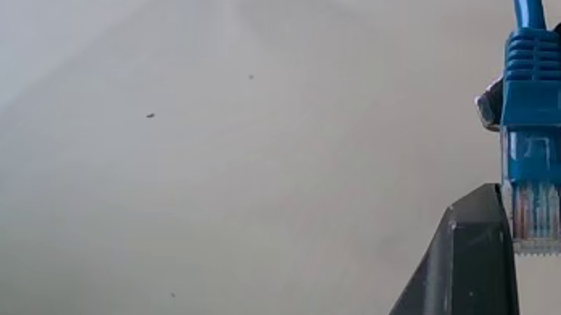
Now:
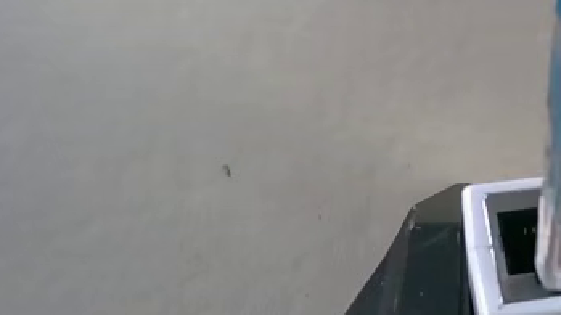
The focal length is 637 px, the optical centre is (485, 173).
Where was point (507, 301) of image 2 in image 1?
out of view
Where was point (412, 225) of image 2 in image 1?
on the gripper
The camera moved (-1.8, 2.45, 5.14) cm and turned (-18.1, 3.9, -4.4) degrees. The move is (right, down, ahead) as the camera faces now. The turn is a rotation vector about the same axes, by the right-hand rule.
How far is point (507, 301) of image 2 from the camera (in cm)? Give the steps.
Same point in image 1: out of view, so can't triangulate
Depth by eye ≈ 6.6 cm
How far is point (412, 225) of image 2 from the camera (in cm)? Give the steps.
Same point in image 1: it moves with the camera, so can't triangulate
Depth by eye ≈ 7.8 cm
